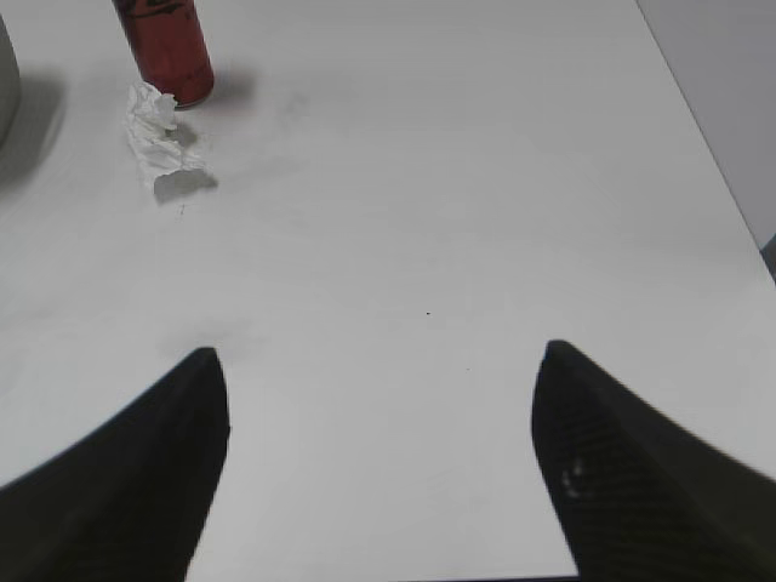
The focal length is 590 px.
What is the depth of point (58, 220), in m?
0.427
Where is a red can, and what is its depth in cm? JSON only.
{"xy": [163, 29], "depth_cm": 44.7}
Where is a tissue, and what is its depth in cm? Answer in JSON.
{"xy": [149, 121], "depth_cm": 44.9}
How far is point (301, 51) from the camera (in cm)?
54.1
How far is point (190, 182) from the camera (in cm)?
44.9
